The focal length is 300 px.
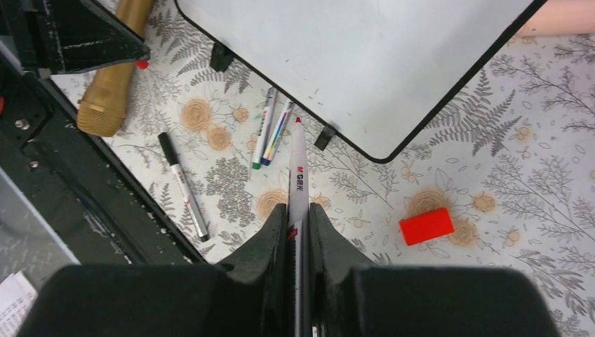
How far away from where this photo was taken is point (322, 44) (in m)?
0.26

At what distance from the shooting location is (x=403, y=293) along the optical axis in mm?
32

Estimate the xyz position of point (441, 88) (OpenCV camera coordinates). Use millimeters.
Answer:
(107, -63, 228)

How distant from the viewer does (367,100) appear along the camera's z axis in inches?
10.74

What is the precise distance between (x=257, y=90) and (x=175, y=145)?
0.12 metres

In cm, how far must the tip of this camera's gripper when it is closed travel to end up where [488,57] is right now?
16.3

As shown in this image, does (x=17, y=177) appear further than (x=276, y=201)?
Yes

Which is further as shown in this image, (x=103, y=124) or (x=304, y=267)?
(x=103, y=124)

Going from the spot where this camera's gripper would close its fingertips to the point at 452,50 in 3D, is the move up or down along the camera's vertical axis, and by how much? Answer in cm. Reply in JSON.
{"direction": "up", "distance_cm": 10.2}

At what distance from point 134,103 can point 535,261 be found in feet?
1.62

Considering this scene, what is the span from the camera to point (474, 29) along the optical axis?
19.2 cm

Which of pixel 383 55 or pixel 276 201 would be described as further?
pixel 276 201

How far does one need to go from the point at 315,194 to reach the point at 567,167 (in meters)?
0.26

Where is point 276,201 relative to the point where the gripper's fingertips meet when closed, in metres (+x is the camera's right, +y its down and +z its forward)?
(-0.028, 0.016, 0.205)

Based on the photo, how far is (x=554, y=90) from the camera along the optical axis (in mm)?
304

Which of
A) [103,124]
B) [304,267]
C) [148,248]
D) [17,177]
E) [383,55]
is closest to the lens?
[304,267]

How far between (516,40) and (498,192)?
0.519ft

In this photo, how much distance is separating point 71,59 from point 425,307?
12.39 inches

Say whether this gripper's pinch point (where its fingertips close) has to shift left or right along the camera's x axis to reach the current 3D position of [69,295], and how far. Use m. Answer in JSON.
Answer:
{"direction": "left", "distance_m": 0.024}

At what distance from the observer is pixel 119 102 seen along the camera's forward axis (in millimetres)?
358

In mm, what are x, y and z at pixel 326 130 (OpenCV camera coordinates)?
(27, -43, 312)

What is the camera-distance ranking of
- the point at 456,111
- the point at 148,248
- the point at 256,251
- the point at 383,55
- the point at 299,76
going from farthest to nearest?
the point at 148,248 → the point at 456,111 → the point at 299,76 → the point at 383,55 → the point at 256,251

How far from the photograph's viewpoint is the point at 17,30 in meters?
0.21

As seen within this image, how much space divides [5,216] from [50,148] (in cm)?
11.9

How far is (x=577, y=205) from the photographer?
0.994ft

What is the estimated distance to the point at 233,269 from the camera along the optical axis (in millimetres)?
71

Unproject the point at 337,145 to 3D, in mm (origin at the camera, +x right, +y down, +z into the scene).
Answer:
(42, -30, 341)
